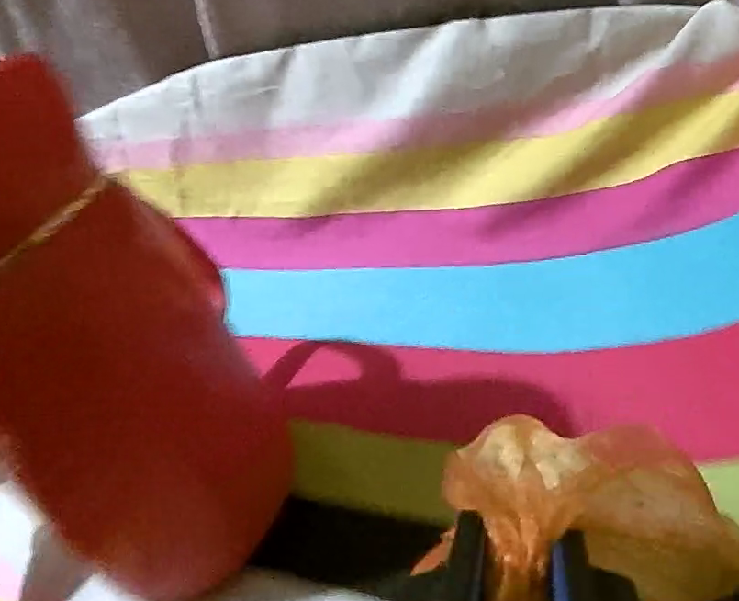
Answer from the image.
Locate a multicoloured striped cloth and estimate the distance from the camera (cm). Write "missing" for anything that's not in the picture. x=698, y=265, 23.0 centimetres
